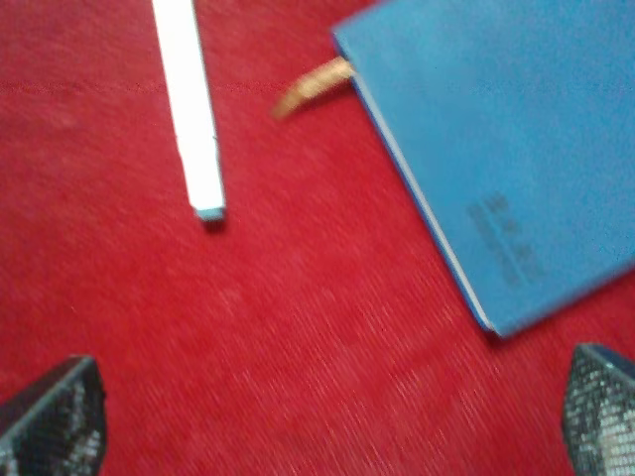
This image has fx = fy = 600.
Relative to the gripper, the blue notebook at pixel [496, 130] is on the right.
Increasing the gripper's distance from the white pen at pixel [190, 110] requires a lateral move to the right.
Which way the orange ribbon at pixel [313, 83] moves to reach the blue notebook at pixel [496, 130], left or right in the image: right.
The vertical direction in the image that takes the gripper toward the blue notebook at pixel [496, 130] is up.
